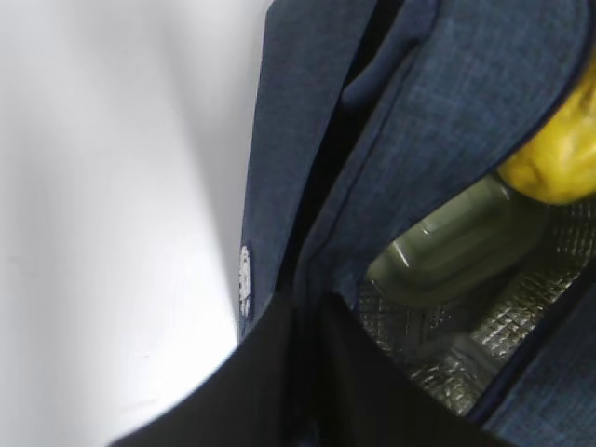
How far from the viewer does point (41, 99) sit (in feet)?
1.003

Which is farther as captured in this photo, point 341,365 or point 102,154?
point 102,154

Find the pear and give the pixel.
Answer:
(559, 158)

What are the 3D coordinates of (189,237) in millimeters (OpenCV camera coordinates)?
(-75, 20, 318)

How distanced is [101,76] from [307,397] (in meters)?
0.273

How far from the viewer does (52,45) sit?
305 millimetres

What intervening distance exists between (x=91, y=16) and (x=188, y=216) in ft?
0.480

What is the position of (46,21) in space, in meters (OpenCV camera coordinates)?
(-0.166, -0.123, 0.304)

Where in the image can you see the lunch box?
(455,247)

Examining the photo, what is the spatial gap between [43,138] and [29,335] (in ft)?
0.436

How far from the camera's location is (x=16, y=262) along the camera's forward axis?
0.308 metres

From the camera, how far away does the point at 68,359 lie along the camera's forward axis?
314mm

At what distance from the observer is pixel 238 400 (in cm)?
7.0

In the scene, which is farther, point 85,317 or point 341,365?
point 85,317

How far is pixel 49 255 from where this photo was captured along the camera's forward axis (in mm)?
310

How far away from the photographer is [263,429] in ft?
0.199

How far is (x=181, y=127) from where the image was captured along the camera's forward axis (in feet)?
1.054
